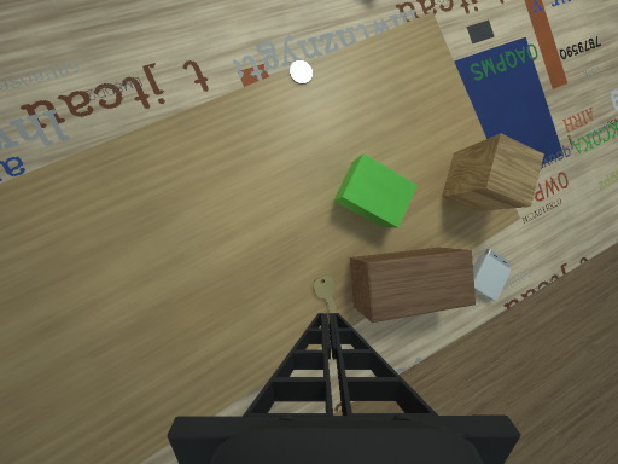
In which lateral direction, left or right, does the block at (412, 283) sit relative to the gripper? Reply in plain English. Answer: Right.
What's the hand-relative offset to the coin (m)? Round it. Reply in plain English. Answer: 0.02 meters to the left, 0.15 meters up and 0.16 meters forward, relative to the hand.
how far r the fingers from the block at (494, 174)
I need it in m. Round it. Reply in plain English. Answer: Something like 0.19 meters.
